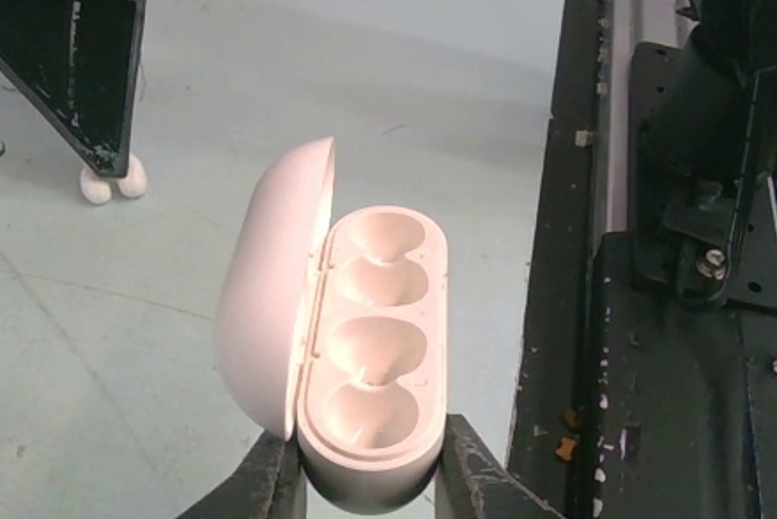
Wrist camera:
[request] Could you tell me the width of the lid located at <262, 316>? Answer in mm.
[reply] approx. 14 mm
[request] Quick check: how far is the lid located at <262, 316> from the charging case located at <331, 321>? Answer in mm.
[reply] approx. 17 mm
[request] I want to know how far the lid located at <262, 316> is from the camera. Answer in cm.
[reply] approx. 11.7 cm
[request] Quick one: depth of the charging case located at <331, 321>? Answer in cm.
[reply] approx. 13.1 cm
